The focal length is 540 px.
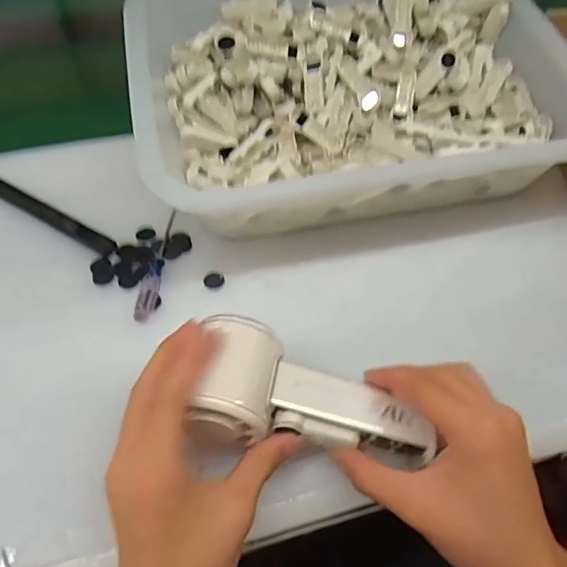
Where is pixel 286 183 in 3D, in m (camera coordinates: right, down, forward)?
(0.002, -0.072, 0.384)

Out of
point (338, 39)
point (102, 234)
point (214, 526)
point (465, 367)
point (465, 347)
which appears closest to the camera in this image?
point (214, 526)

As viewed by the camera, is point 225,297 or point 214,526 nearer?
point 214,526

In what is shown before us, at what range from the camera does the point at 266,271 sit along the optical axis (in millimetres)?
417

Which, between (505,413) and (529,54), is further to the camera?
(529,54)

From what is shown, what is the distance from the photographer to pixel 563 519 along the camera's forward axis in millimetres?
833

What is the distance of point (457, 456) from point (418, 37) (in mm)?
370

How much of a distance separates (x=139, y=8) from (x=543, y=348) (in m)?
0.415

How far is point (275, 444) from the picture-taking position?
30.6cm

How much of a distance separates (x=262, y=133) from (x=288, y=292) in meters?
0.127

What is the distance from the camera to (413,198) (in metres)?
0.409

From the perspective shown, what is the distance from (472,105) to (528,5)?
0.366ft

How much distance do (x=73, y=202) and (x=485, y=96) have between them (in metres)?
0.350

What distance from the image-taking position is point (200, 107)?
43.6 centimetres

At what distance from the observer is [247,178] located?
39.4 centimetres

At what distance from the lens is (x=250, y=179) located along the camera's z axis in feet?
1.290

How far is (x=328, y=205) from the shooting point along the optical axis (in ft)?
1.312

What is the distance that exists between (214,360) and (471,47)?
373 mm

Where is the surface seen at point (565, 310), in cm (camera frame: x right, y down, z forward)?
(21.0, 2.0, 39.5)

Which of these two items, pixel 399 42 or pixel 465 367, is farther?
pixel 399 42

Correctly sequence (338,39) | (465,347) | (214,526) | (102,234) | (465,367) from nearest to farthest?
(214,526) → (465,367) → (465,347) → (102,234) → (338,39)

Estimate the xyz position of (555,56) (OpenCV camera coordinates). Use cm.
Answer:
(22.4, -18.7, 42.9)

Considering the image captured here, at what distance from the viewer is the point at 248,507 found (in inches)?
11.14
